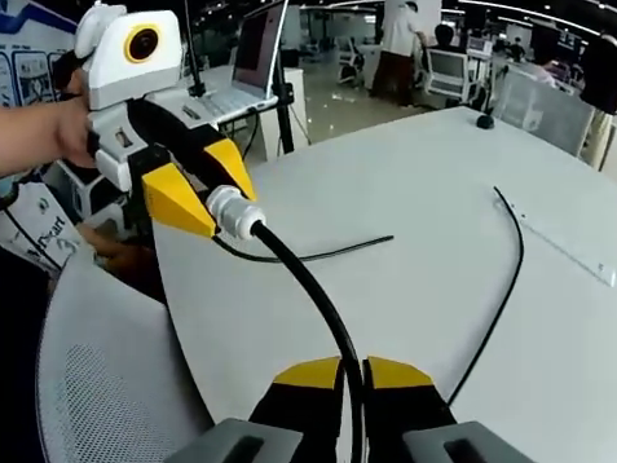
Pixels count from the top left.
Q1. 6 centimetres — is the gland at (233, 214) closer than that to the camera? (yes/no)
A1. no

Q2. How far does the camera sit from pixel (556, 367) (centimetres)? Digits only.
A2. 20.4

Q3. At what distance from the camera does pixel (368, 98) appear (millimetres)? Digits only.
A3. 3439

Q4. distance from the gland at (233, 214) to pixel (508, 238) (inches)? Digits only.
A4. 18.0

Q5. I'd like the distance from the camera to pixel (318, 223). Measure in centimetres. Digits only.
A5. 46.2

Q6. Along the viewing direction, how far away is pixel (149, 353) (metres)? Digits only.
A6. 0.282

